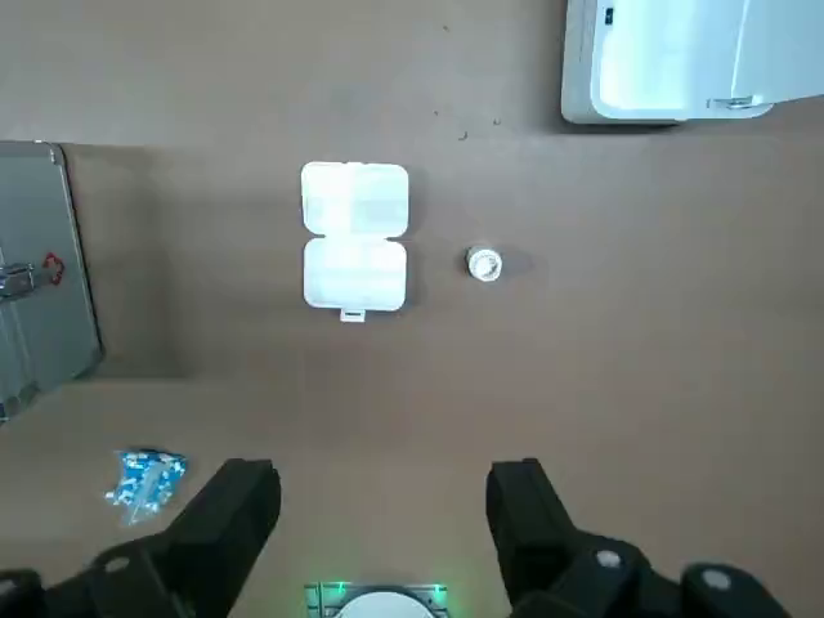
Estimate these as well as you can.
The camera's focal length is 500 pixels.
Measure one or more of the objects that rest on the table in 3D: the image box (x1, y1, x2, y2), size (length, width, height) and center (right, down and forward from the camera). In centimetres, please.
1. white plastic box: [301, 162, 408, 322], [16.2, 10.9, 2.3], [-6.0, -7.2, 53.6] cm

